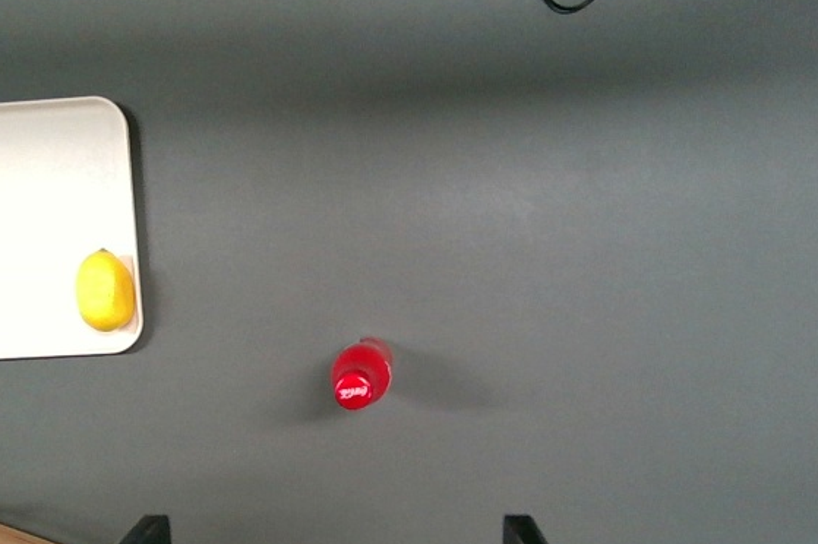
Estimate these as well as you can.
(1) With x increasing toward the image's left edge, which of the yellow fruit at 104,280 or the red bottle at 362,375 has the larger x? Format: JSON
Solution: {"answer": "the yellow fruit"}
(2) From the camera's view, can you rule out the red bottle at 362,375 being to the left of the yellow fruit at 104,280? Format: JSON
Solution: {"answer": "yes"}
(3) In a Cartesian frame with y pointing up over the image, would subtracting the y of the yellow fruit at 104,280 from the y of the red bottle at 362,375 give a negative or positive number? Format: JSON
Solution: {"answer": "negative"}
